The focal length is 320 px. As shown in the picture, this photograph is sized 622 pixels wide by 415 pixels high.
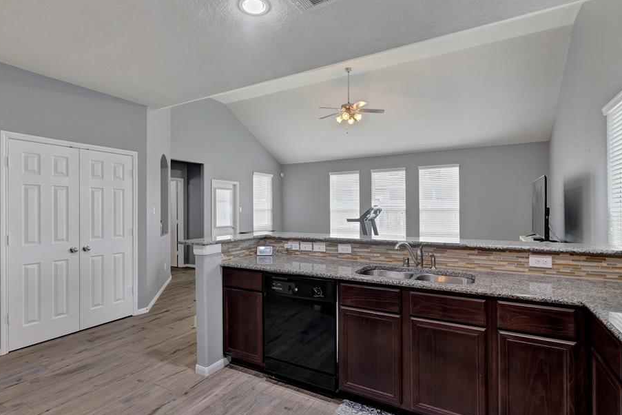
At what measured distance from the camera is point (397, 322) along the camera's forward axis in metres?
2.05

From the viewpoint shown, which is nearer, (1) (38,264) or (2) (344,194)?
(1) (38,264)

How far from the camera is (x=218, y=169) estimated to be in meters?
7.05

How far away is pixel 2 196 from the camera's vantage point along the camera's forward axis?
2.93 meters

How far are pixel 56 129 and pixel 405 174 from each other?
6.63 metres

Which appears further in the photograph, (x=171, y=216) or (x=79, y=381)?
(x=171, y=216)

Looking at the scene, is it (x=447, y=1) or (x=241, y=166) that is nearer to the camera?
(x=447, y=1)

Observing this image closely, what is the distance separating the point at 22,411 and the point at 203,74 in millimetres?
3040

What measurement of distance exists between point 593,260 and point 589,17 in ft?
9.40

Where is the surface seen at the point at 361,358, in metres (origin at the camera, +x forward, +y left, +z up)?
(2.17, -0.34, -1.01)

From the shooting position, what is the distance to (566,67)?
470 centimetres

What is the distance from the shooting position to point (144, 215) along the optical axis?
4.22m

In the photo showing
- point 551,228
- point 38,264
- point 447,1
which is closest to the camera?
point 447,1

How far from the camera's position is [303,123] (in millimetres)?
7247

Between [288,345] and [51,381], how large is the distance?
76.0 inches

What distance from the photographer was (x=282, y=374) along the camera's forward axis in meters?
2.50

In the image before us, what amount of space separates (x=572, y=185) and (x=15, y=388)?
6.22 meters

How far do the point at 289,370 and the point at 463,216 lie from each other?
6.00m

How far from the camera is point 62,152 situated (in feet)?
11.0

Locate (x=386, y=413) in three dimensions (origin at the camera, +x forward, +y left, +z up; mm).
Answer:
(2147, -497, -1366)

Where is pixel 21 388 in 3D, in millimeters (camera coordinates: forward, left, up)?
(2375, 2220, -1387)

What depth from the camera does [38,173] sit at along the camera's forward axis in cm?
319

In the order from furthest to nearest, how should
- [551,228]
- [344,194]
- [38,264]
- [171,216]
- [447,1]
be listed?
[344,194] → [171,216] → [551,228] → [38,264] → [447,1]
